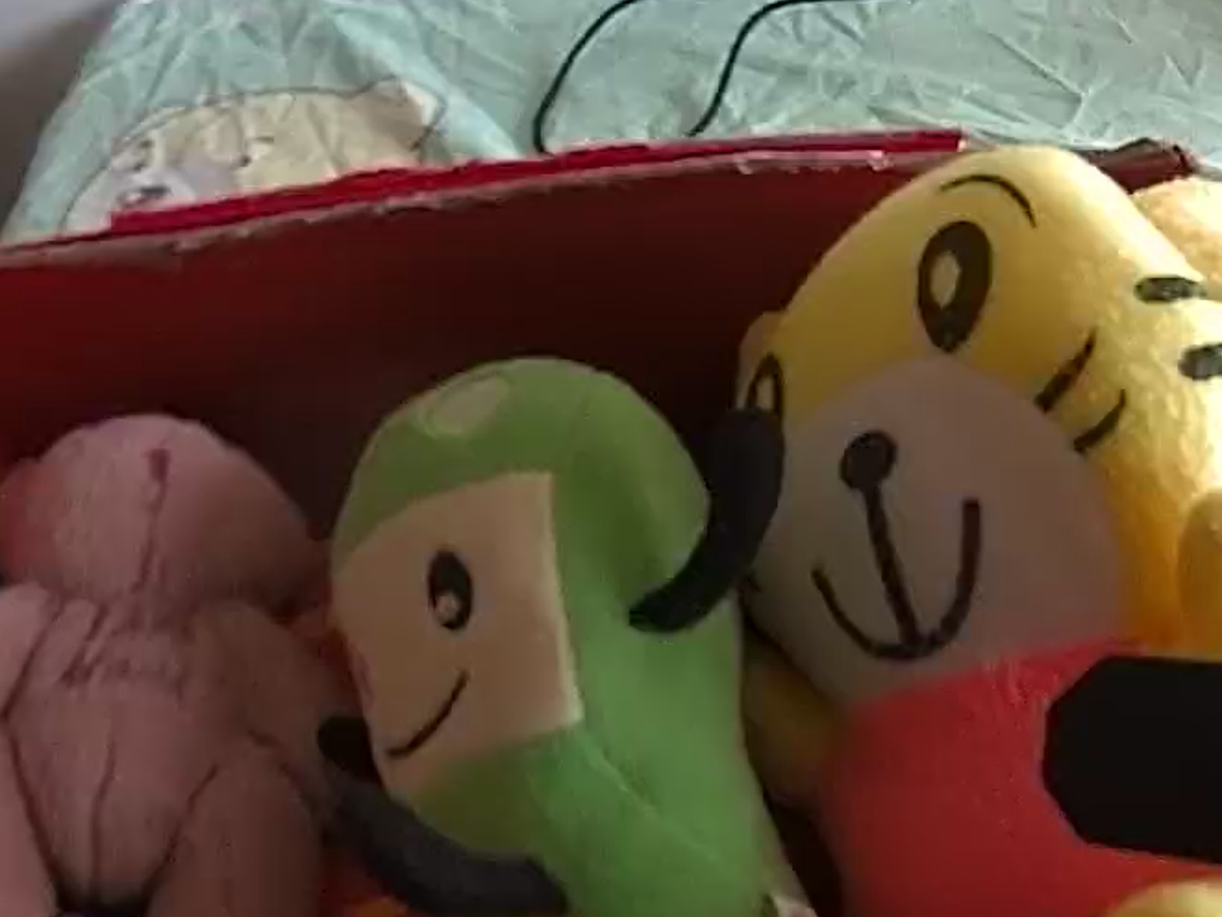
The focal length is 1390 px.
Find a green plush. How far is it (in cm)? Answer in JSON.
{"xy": [541, 558], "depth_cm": 22.4}
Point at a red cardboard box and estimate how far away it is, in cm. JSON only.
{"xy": [284, 323], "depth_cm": 29.6}
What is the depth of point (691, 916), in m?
0.209
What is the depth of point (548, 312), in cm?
29.8
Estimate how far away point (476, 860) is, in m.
0.203
